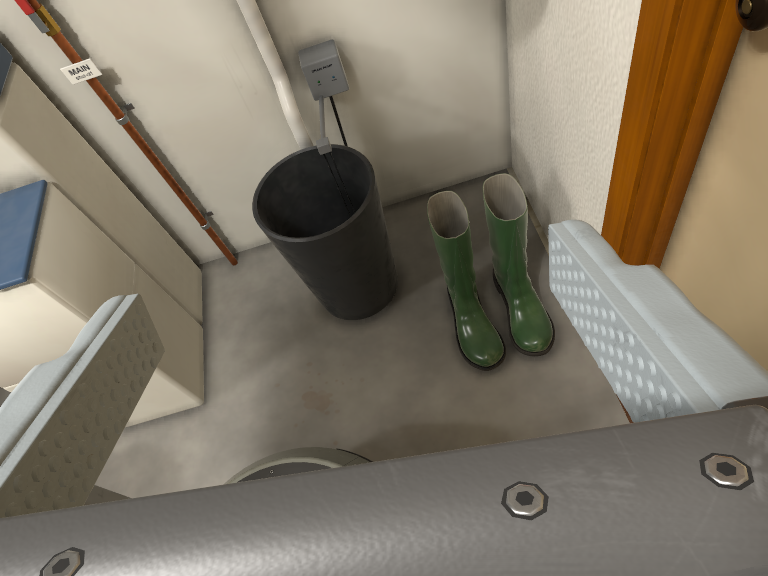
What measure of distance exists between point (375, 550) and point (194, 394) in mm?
1535

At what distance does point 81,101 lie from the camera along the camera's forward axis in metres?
1.278

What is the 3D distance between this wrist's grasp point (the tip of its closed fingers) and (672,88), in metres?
0.745

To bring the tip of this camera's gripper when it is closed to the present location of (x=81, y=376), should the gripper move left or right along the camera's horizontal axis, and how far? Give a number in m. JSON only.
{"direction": "left", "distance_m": 0.055}

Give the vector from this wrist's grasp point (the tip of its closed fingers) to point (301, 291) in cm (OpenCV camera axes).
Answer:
(-23.9, 1.0, 150.9)

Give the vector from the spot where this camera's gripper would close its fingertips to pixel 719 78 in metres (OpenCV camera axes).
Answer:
(0.447, -0.273, 0.563)

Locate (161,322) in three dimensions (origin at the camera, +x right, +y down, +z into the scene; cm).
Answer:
(-57.4, 8.9, 141.7)

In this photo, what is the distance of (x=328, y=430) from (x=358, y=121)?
2.691 ft

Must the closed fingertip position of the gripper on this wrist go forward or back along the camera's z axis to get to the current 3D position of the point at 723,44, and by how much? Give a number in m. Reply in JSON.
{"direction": "forward", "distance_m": 0.520}

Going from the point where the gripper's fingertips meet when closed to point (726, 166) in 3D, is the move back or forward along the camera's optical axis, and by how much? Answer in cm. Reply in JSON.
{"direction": "forward", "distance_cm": 62.6}

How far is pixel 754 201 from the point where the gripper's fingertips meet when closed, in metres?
0.786

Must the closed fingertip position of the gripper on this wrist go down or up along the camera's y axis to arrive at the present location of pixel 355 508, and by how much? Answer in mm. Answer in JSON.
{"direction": "down", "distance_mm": 24}

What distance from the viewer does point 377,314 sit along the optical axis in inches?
61.35

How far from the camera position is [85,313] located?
1117 mm

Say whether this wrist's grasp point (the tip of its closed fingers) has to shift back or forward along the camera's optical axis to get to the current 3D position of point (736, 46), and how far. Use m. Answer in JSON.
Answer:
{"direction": "forward", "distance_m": 0.527}

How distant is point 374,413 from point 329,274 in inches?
14.82

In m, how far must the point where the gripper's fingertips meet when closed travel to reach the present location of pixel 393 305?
1.412

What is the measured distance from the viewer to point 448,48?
1360mm

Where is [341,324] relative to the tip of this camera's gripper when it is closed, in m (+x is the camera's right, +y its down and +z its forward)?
(-0.111, 0.104, 1.415)

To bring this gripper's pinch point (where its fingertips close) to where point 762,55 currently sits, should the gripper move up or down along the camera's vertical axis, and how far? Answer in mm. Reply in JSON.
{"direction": "up", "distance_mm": 274}
